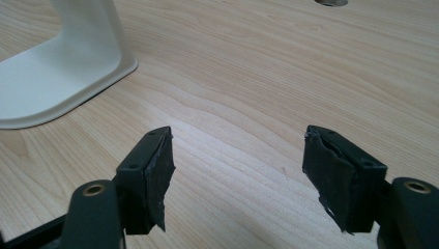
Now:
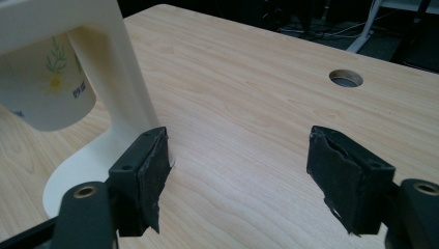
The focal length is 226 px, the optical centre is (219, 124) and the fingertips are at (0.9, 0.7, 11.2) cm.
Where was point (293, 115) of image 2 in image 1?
[273, 28]
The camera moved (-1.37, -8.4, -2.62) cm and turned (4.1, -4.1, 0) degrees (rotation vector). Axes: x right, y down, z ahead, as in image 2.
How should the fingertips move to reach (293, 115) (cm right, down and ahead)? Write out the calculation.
Same point in image 1: (273, 28)
Lens distortion: small
Without the rotation = (273, 28) rotated by (-4.1, 4.1, 0) degrees = (289, 45)
Disparity in y = 45 − 115 = -70 px
Pixels from centre = 45 − 124 = -79 px
Depth = (focal length × move down − pixels from centre × move ahead) ÷ disparity = (226 × (-8.4) − (-79) × (-2.62)) ÷ (-70) = (-1898.4 − 206.98) ÷ (-70) = -2105.38 ÷ (-70) = 30.1 cm
Right of the camera = (x − centre x) × depth ÷ focal length = (293 − 219) × 30.1 ÷ 226 = 9.9 cm
Down from the camera = (y − centre y) × depth ÷ focal length = (115 − 124) × 30.1 ÷ 226 = -1.2 cm
Offset = (right, down, depth) − fingertips = (9.9, -1.2, 30.1) − (0.9, 0.7, 11.2) = (9.0, -1.9, 18.9) cm
Between the fingers? no
